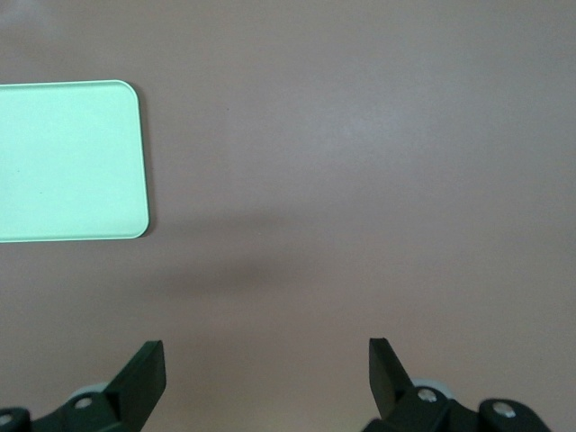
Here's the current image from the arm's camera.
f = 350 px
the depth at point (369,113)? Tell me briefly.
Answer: Seen from the camera, point (369,113) lies at a depth of 0.571 m.
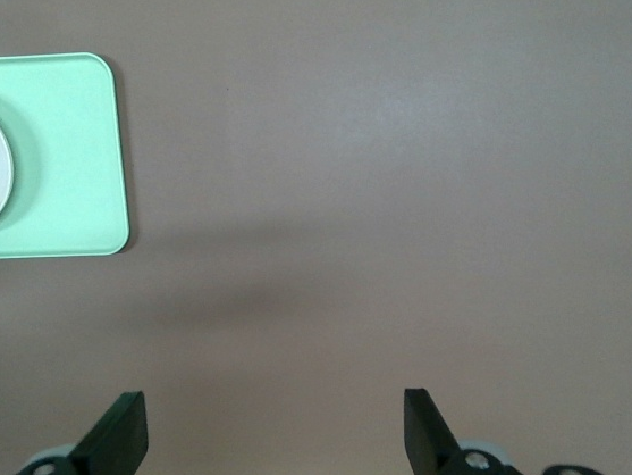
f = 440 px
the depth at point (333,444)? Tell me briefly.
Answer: Seen from the camera, point (333,444) lies at a depth of 0.646 m.
